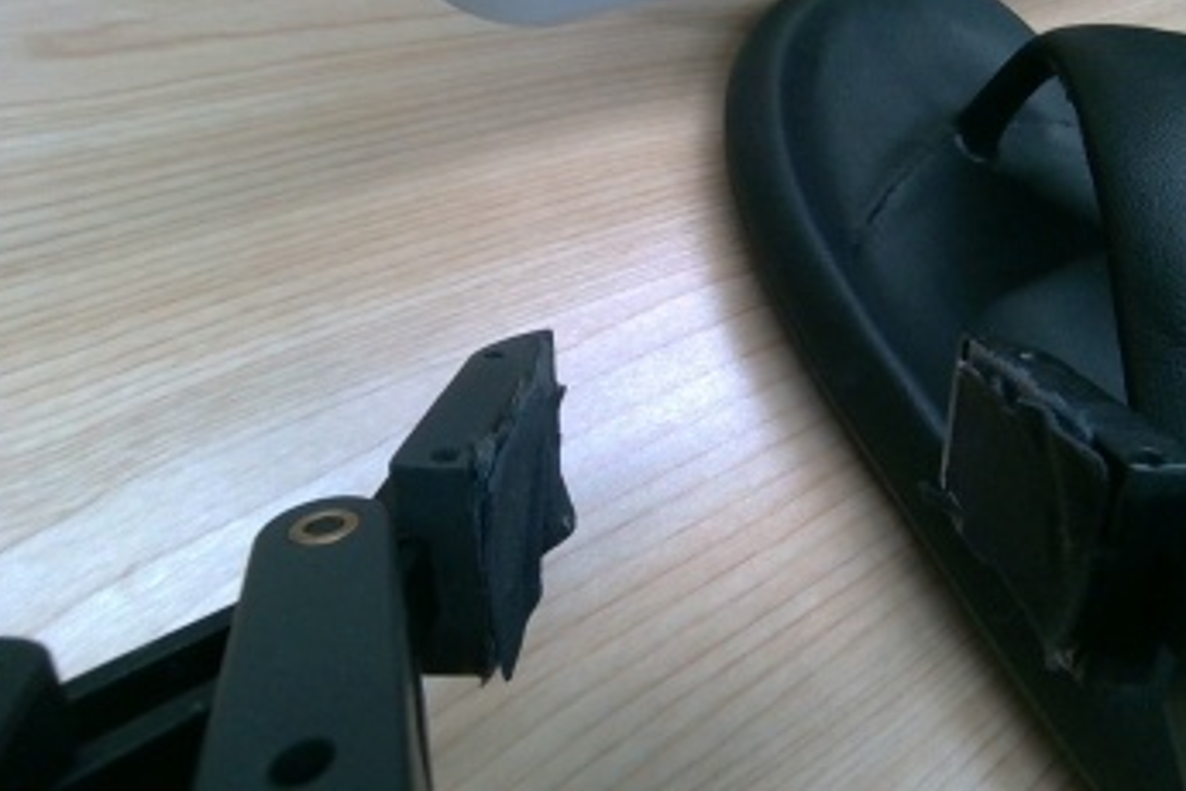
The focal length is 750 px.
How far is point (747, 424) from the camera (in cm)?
15.5
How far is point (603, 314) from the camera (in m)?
0.156
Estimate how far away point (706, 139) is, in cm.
18.1
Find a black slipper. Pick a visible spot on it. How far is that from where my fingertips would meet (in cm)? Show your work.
Where the fingertips would meet: pixel (747, 391), depth ≈ 11.2 cm
Black slipper: pixel (1005, 232), depth ≈ 17.5 cm
Ahead = object depth - fingertip depth = 17.5 - 11.2 = 6.3 cm
Right of the fingertips ≈ 6.7 cm
Down from the fingertips ≈ -3.7 cm
Distance = √(ahead² + right² + down²) = √(6.3² + 6.7² + (-3.7)²) = 9.9 cm
